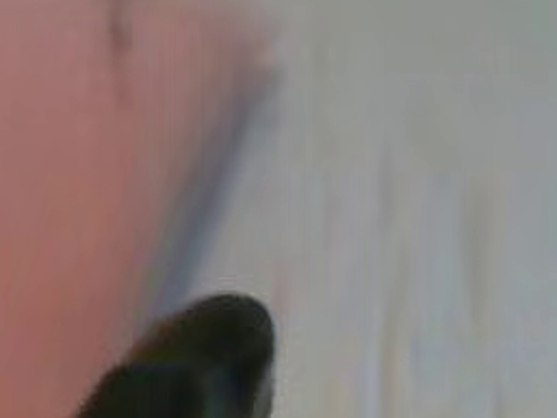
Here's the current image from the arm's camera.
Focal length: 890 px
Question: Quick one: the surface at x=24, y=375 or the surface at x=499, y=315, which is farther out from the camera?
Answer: the surface at x=499, y=315

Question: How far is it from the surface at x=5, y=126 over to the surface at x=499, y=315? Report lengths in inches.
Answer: 7.6 inches

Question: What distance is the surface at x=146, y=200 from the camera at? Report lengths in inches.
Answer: 12.2 inches

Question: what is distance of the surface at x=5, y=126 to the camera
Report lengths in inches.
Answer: 12.1 inches

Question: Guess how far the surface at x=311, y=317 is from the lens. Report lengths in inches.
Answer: 14.3 inches

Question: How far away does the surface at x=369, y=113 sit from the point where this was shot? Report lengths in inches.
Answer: 19.9 inches

